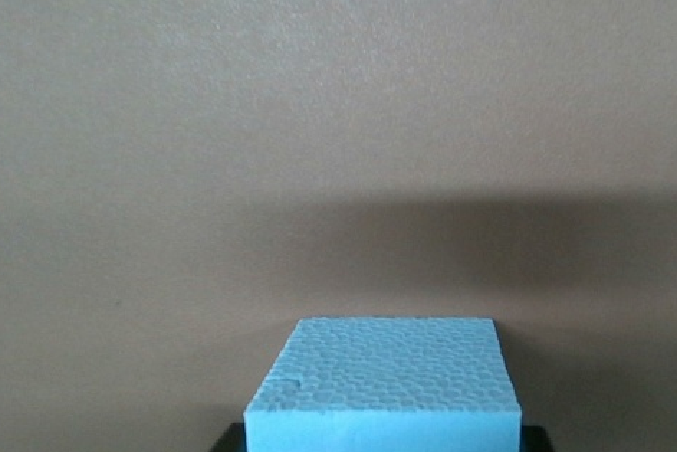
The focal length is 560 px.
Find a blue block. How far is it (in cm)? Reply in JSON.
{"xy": [384, 419], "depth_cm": 12.1}
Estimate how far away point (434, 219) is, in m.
0.169
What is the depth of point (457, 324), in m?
0.173
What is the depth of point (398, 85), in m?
0.159
